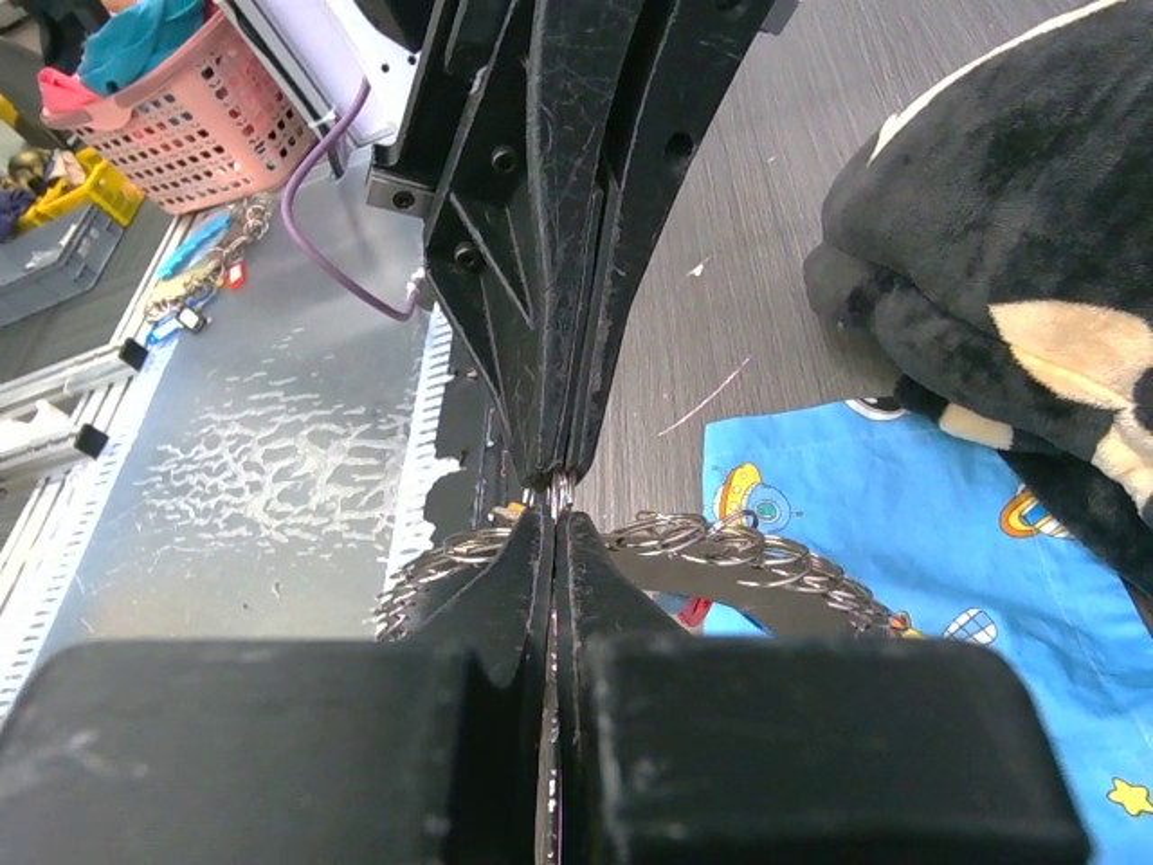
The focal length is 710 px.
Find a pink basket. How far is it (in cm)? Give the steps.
Position in the image: (206, 134)
Edge pixels: (147, 75), (223, 202)
Span in the image = √((223 - 147)² + (202 - 75)²) = 148 px
Real span ≈ 17.3 cm
Depth = focal length × real span / span in the image = 710 × 17.3 / 148 = 83.0 cm
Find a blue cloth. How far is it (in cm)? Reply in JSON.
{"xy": [919, 509], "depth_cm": 36.5}
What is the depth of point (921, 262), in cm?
32.3
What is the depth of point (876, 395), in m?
0.412
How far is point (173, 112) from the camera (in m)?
0.781
